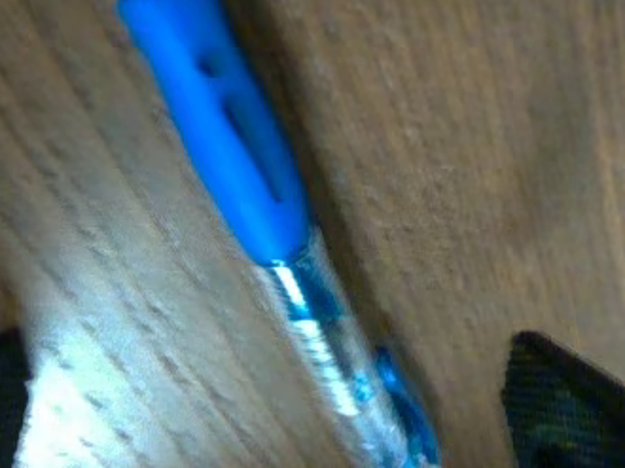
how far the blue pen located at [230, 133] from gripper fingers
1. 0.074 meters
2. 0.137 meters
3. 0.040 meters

3

